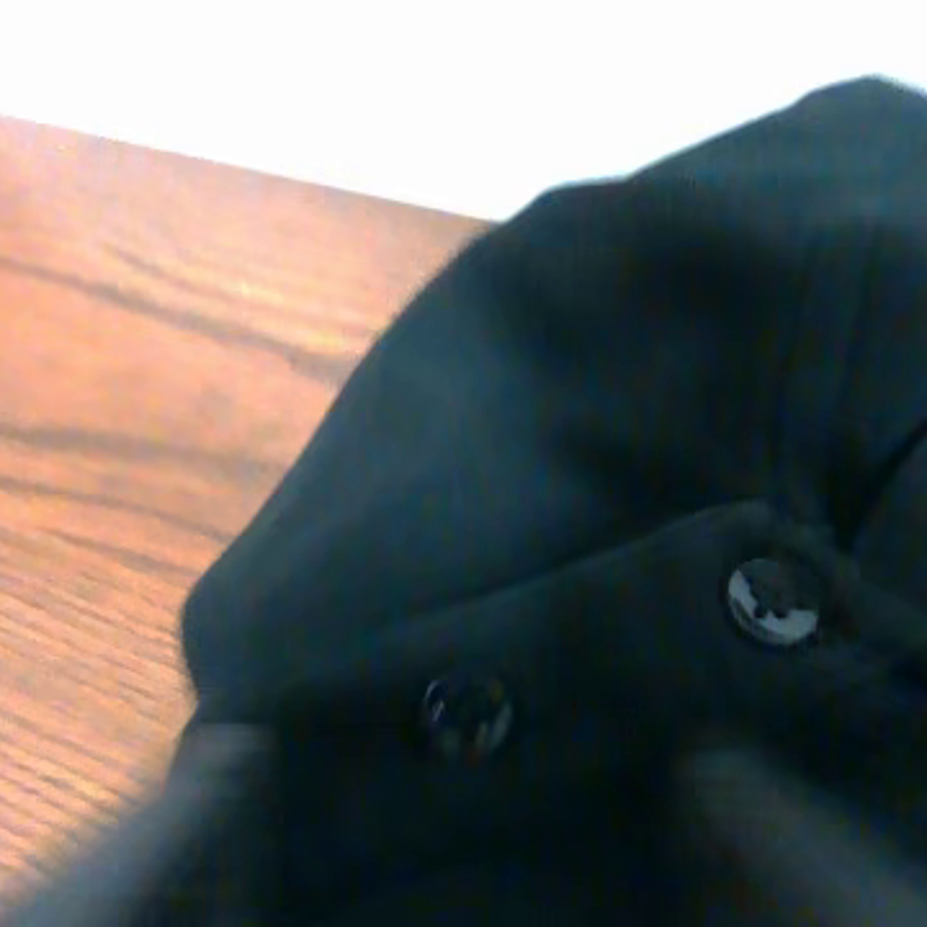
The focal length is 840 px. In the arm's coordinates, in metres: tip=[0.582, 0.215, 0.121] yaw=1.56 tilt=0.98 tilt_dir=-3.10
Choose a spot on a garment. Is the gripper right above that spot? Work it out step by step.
Garment: pixel (536, 505)
Where the gripper would land: (452, 776)
Gap right in the picture ≈ 0.013 m
Gap up in the picture ≈ 0.040 m
Picture right, in the arm's axes = (cos(yaw), sin(yaw)) = (cos(1.56), sin(1.56)) = (0.011, 1.000)
Picture up, in the arm's axes = (-sin(yaw), cos(yaw)) = (-1.000, 0.011)
Move = gap right · picture right + gap up · picture up = 0.013 · (0.011, 1.000) + 0.040 · (-1.000, 0.011) = (-0.040, 0.013) m
Goal = tip + move = (0.582, 0.215) + (-0.040, 0.013) = (0.542, 0.228) m
Length of the move = √((-0.040)² + 0.013²) = 0.042 m
Lined up (within 0.02 m)? 0.042 ≥ 0.02, so no
